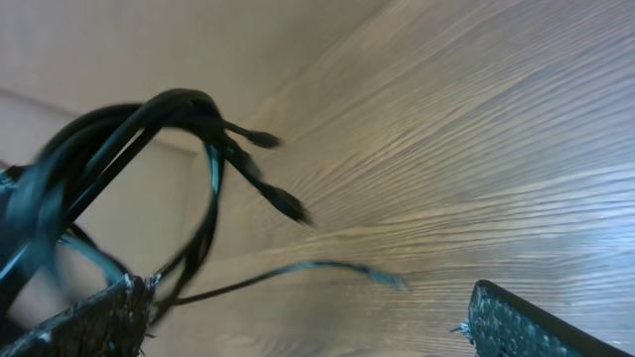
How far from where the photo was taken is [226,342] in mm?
676

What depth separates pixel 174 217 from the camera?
1.049m

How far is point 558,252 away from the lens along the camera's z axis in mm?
293

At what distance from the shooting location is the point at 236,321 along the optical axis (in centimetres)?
66.8

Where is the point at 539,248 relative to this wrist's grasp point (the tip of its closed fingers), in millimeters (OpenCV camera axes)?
(215, 33, 210)

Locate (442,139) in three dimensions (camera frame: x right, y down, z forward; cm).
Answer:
(16.2, -4.8, 41.0)

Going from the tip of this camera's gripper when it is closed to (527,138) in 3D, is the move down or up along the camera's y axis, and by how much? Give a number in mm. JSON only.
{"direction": "up", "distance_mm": 75}

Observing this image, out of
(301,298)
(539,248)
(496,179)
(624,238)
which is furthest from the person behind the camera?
(301,298)

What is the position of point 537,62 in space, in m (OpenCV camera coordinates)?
(0.240, -0.123, 0.344)

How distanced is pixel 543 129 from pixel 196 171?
960 millimetres

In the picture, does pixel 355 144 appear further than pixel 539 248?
Yes

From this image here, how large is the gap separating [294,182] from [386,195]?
223 mm

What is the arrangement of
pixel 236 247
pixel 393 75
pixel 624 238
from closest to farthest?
1. pixel 624 238
2. pixel 393 75
3. pixel 236 247

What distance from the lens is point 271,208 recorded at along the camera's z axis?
0.667 metres

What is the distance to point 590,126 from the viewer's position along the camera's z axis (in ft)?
0.972

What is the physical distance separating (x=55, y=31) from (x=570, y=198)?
2.719 feet

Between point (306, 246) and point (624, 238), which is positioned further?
point (306, 246)

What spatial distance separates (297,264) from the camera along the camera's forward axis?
22.27 inches

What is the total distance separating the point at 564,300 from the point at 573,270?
29 millimetres

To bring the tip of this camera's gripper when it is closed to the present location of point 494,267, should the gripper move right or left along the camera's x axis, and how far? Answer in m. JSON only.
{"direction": "right", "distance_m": 0.186}

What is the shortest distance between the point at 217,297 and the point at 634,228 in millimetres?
733

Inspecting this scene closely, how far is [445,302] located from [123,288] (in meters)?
0.358

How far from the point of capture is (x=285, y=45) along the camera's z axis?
0.637 meters

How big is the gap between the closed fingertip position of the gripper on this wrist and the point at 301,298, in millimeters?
472

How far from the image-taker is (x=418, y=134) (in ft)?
1.441

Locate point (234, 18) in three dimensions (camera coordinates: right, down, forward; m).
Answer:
(-0.144, -0.285, 0.574)

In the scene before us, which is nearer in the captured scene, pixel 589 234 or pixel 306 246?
pixel 589 234
